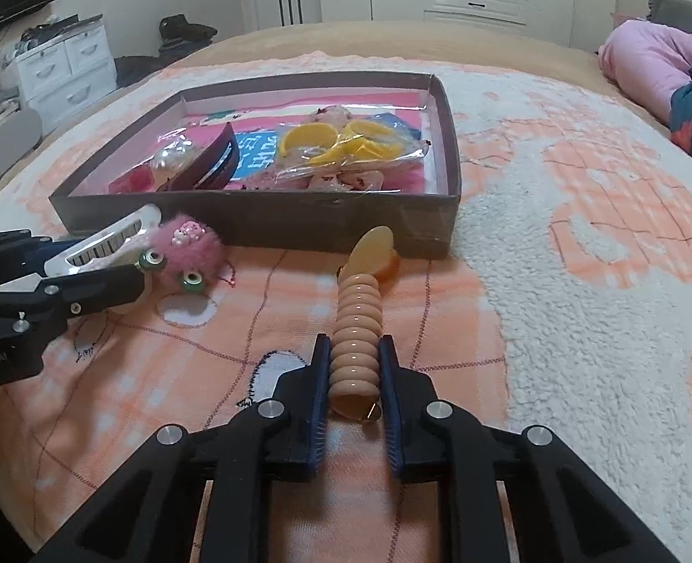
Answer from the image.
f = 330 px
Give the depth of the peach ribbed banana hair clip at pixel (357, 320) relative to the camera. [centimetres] Looks like 12.0 cm.
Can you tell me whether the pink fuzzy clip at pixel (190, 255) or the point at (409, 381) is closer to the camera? The point at (409, 381) sits closer.
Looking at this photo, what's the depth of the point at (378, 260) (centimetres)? 14.7 cm from the camera.
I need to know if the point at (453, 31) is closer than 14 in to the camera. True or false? false
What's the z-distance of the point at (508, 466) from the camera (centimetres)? I'd say 6.2 cm.
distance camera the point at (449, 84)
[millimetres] Approximately 348 mm.
